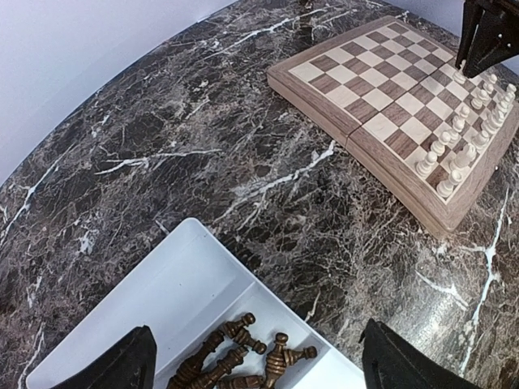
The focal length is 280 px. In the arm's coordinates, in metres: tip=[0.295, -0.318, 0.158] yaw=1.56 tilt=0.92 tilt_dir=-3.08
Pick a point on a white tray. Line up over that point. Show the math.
White tray: pixel (190, 287)
Where the gripper would land: (273, 338)
Gap right in the image ≈ -0.076 m
Gap up in the image ≈ 0.046 m
Image right, in the arm's axes = (cos(yaw), sin(yaw)) = (cos(1.56), sin(1.56)) = (0.011, 1.000)
Image up, in the arm's axes = (-sin(yaw), cos(yaw)) = (-1.000, 0.011)
Move = gap right × image right + gap up × image up = -0.076 × (0.011, 1.000) + 0.046 × (-1.000, 0.011) = (-0.047, -0.075) m
Target = tip + move = (0.295, -0.318) + (-0.047, -0.075) = (0.248, -0.393) m
Distance to move = √((-0.047)² + (-0.075)²) = 0.089 m
Lined up to begin with (within 0.02 m)? 0.089 ≥ 0.02, so no
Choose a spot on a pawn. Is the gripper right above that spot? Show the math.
Pawn: pixel (446, 186)
Where the gripper would land: (273, 338)
Gap right in the image ≈ 0.173 m
Gap up in the image ≈ 0.116 m
Image right, in the arm's axes = (cos(yaw), sin(yaw)) = (cos(1.56), sin(1.56)) = (0.011, 1.000)
Image up, in the arm's axes = (-sin(yaw), cos(yaw)) = (-1.000, 0.011)
Move = gap right × image right + gap up × image up = 0.173 × (0.011, 1.000) + 0.116 × (-1.000, 0.011) = (-0.114, 0.174) m
Target = tip + move = (0.295, -0.318) + (-0.114, 0.174) = (0.181, -0.144) m
Distance to move = √((-0.114)² + 0.174²) = 0.208 m
Lined up (within 0.02 m)? 0.208 ≥ 0.02, so no
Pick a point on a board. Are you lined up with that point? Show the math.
Board: pixel (377, 85)
Where the gripper would land: (273, 338)
Gap right in the image ≈ 0.142 m
Gap up in the image ≈ 0.266 m
Image right, in the arm's axes = (cos(yaw), sin(yaw)) = (cos(1.56), sin(1.56)) = (0.011, 1.000)
Image up, in the arm's axes = (-sin(yaw), cos(yaw)) = (-1.000, 0.011)
Move = gap right × image right + gap up × image up = 0.142 × (0.011, 1.000) + 0.266 × (-1.000, 0.011) = (-0.264, 0.145) m
Target = tip + move = (0.295, -0.318) + (-0.264, 0.145) = (0.031, -0.173) m
Distance to move = √((-0.264)² + 0.145²) = 0.301 m
Lined up (within 0.02 m)? 0.301 ≥ 0.02, so no
